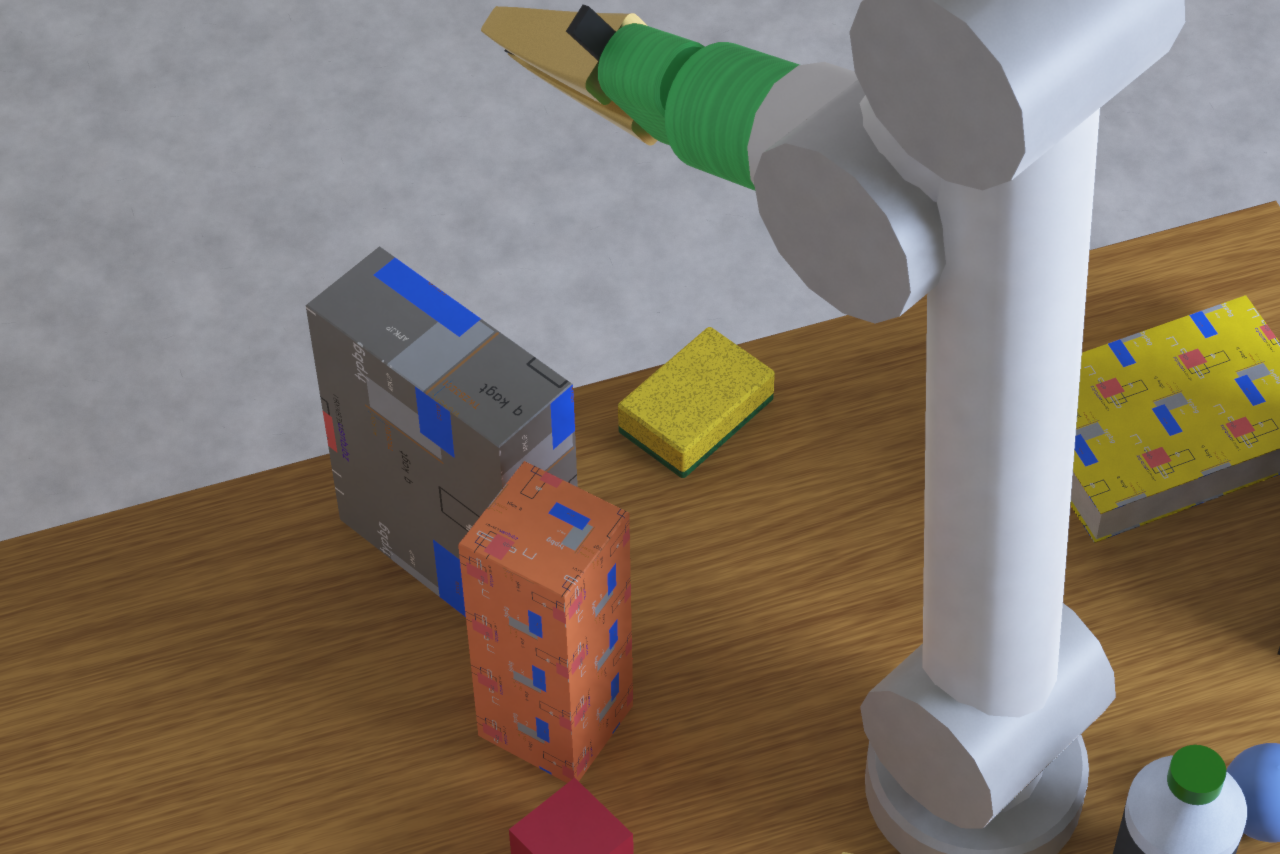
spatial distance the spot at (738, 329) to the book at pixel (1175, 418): 113 cm
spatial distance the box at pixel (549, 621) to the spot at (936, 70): 47 cm
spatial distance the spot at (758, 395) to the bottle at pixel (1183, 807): 43 cm
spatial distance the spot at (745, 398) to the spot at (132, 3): 159 cm
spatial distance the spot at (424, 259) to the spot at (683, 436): 121 cm
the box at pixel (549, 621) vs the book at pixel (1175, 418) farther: the book
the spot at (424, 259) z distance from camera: 295 cm
